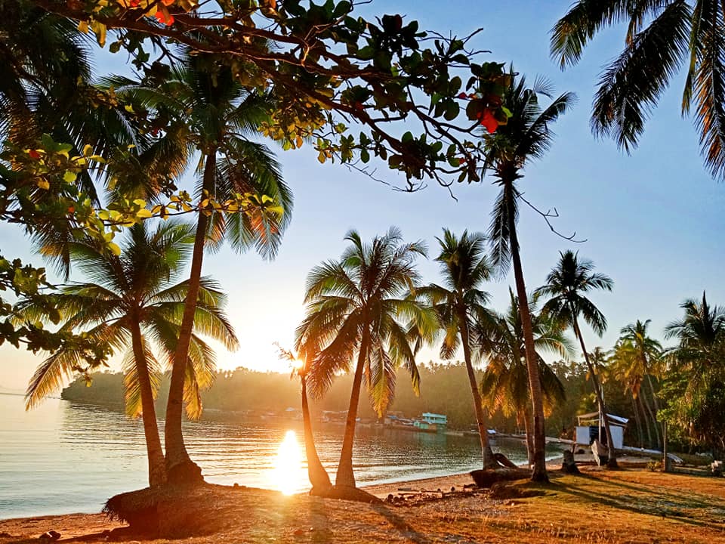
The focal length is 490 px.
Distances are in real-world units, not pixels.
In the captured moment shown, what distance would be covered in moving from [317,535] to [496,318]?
56.7ft

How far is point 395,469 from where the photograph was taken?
3309 cm

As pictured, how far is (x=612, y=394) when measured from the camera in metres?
57.3

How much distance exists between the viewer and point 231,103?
14078mm

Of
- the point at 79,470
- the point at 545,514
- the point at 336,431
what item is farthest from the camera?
the point at 336,431

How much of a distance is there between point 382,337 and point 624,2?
11799mm

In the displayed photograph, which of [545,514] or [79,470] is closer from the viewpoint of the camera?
[545,514]

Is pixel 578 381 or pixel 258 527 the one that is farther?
pixel 578 381

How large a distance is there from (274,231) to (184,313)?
3488 millimetres

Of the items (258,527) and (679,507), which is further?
(679,507)

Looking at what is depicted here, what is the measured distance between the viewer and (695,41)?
845 centimetres

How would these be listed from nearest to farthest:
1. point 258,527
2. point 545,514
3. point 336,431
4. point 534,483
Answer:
point 258,527 → point 545,514 → point 534,483 → point 336,431

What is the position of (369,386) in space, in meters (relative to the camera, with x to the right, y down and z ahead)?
(0.26, 4.17, 17.70)

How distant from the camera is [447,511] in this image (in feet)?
34.3

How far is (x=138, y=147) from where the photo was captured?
12133 mm

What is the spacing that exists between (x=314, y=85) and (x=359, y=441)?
58962mm

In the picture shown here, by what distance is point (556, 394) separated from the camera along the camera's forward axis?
24.4 meters

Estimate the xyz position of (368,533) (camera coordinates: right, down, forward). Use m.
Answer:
(0.08, 3.79, 7.04)

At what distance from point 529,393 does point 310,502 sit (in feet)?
58.1

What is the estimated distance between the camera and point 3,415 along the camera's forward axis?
65375mm

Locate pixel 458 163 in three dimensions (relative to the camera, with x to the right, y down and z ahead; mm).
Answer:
(496, -558, 2502)

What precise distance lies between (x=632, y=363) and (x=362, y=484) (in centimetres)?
2960

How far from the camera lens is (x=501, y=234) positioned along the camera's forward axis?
57.9 ft
